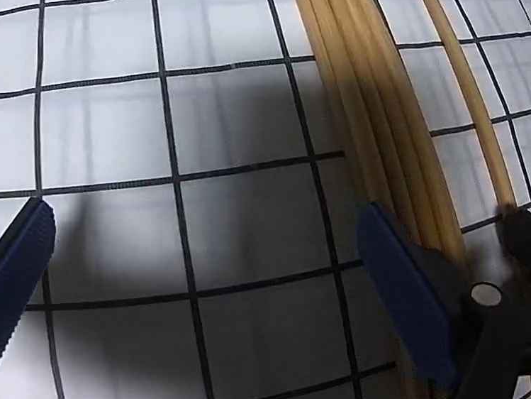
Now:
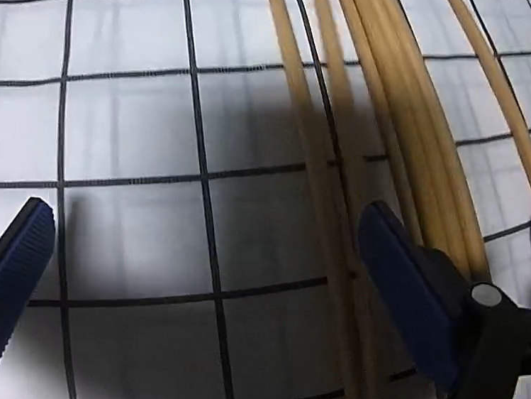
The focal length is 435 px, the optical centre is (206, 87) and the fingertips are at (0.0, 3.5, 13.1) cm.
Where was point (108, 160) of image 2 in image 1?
[84, 167]
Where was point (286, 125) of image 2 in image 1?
[256, 123]
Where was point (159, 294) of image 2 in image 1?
[137, 295]
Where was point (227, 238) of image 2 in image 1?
[203, 239]
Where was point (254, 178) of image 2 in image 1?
[226, 178]
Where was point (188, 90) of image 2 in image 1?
[158, 94]
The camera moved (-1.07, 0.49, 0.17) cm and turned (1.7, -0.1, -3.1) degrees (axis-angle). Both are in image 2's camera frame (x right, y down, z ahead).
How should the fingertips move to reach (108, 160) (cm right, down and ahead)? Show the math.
Match in image 1: (84, 167)
Lens distortion: too large to triangulate
Depth by eye ≈ 13.8 cm
Right of the camera = (x - centre x) * depth / focal length = (108 - 206) * 13.8 / 435 = -3.1 cm
Down from the camera = (y - centre y) * depth / focal length = (160 - 87) * 13.8 / 435 = 2.3 cm
Offset = (right, down, depth) - fingertips = (-3.1, 2.3, 13.8) - (0.0, 3.5, 13.1) = (-3.1, -1.2, 0.7) cm
Is that point where the fingertips would close? maybe
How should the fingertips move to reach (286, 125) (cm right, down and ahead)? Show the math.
Match in image 1: (256, 123)
Lens distortion: small
Corrected for the turn = (256, 123) rotated by (-1.7, 0.1, 3.1) degrees = (255, 139)
Shift in x = 255 - 286 = -31 px
Pixels from centre = 255 - 206 = 49 px
Depth = (focal length * move right - pixels from centre * move ahead) / shift = (435 * (-1.07) - 49 * 0.17) / (-31) = (-465.45 - 8.33) / (-31) = -473.78 / (-31) = 15.3 cm
Right of the camera = (x - centre x) * depth / focal length = (286 - 206) * 15.3 / 435 = 2.8 cm
Down from the camera = (y - centre y) * depth / focal length = (125 - 87) * 15.3 / 435 = 1.3 cm
Offset = (right, down, depth) - fingertips = (2.8, 1.3, 15.3) - (0.0, 3.5, 13.1) = (2.8, -2.2, 2.2) cm
Is that point where the fingertips would close? no
